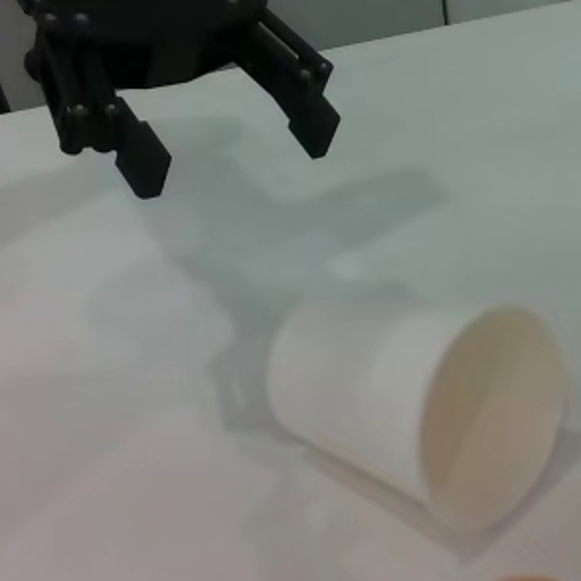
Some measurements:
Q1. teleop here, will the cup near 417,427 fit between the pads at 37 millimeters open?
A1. Nope.

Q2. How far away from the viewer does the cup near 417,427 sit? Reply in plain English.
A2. The distance from the camera to the cup near 417,427 is 39 centimeters.

